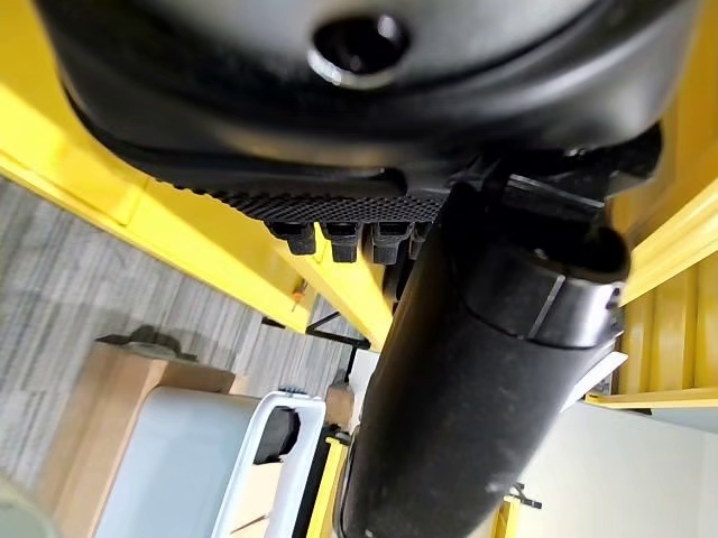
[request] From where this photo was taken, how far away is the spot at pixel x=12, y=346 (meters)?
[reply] Its depth is about 0.688 m.
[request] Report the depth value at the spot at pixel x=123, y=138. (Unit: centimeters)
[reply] Roughly 6.2 cm from the viewpoint.
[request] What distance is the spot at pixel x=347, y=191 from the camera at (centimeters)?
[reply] That's 7.3 cm.
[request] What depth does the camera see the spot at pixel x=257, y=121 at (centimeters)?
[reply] Approximately 5.5 cm.
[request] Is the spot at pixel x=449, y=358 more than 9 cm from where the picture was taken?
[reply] No
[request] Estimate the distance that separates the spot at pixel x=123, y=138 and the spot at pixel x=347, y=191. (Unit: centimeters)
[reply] Straight line: 4.2 cm.
